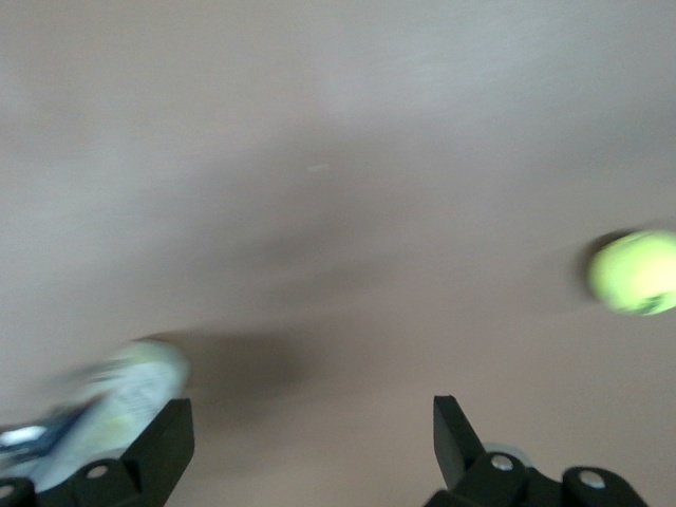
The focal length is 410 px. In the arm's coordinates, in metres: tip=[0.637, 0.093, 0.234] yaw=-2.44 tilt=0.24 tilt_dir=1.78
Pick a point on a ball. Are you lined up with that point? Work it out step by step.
Ball: at (632, 271)
Spot straight below the gripper: (354, 239)
Gap right in the picture ~ 0.218 m
Gap up in the picture ~ -0.006 m
Picture right, in the arm's axes = (cos(yaw), sin(yaw)) = (cos(-2.44), sin(-2.44)) = (-0.764, -0.645)
Picture up, in the arm's axes = (-sin(yaw), cos(yaw)) = (0.645, -0.764)
Move = gap right * picture right + gap up * picture up = 0.218 * (-0.764, -0.645) + (-0.006) * (0.645, -0.764) = (-0.170, -0.136) m
New position = tip + move = (0.637, 0.093) + (-0.170, -0.136) = (0.467, -0.043) m
Distance to move = sqrt((-0.170)**2 + (-0.136)**2) = 0.218 m
Lined up (within 0.02 m)? 0.218 >= 0.02, so no
